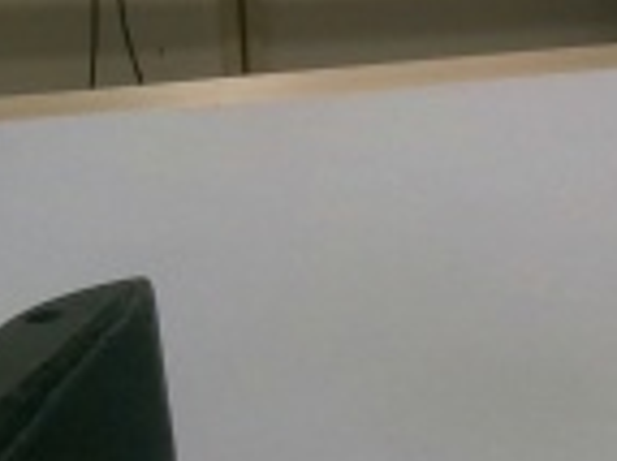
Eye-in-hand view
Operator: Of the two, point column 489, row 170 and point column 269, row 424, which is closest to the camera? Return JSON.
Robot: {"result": "point column 269, row 424"}
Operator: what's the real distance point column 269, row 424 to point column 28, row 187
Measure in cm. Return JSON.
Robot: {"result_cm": 16.3}
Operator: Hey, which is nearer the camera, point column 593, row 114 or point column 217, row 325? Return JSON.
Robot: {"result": "point column 217, row 325"}
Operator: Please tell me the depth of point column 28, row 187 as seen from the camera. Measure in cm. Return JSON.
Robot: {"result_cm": 36.5}
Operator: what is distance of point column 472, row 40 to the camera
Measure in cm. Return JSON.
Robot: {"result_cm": 173.5}
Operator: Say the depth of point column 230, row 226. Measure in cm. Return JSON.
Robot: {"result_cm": 33.5}
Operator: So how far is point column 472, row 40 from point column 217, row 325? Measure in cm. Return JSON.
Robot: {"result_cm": 153.7}
